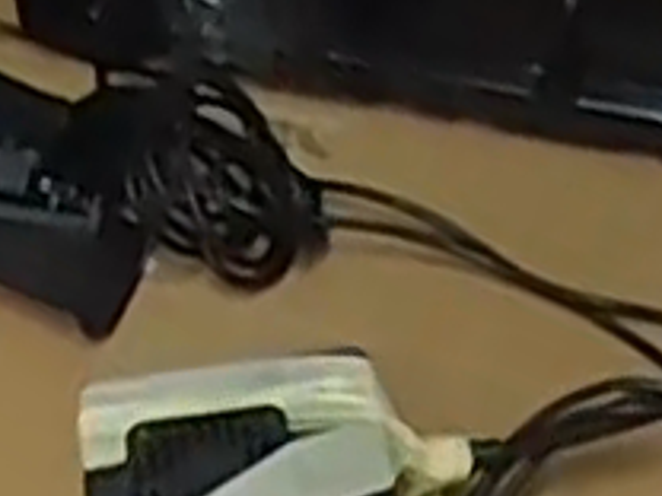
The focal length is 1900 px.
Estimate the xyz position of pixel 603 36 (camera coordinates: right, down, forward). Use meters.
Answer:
(0.085, -0.066, 0.598)

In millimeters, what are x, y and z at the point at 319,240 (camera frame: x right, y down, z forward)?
(-3, -2, 583)

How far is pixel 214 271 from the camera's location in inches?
22.48

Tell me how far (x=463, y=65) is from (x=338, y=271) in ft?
0.259

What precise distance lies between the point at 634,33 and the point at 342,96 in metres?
0.097

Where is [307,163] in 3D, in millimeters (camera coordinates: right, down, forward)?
(-8, -28, 623)

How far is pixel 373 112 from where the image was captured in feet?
2.042

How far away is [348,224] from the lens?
584 mm

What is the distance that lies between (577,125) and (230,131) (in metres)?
0.110

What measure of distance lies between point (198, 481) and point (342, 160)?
0.190 m

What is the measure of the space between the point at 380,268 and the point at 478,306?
33 millimetres

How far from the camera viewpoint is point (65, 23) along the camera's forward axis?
2.092ft

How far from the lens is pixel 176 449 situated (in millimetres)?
467

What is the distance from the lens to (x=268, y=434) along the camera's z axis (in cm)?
46.9

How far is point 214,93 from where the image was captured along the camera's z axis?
1.970ft

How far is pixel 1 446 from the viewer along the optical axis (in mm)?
523

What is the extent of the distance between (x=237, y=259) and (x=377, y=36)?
0.091m

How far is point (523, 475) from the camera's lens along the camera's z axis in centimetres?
50.0
